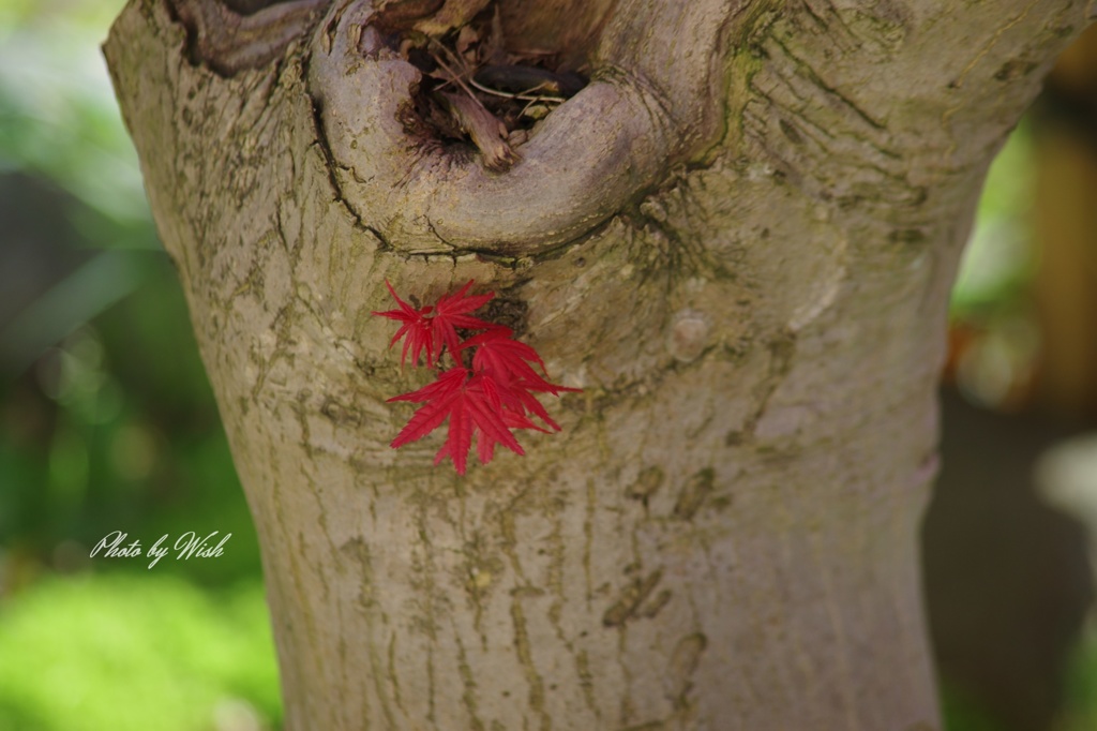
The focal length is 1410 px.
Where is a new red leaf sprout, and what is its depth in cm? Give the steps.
Position in the image: (471, 381)
Opposite edges: (386, 280), (517, 453)
Size in the image = √((517 − 386)² + (453 − 280)²) = 217 px
True size ≈ 7.2 cm
Distance = focal length × true size ÷ size in the image = 1410 × 7.2 ÷ 217 = 46.8 cm
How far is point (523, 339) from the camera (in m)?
0.479
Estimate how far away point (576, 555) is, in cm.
52.2
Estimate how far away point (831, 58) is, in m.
0.473
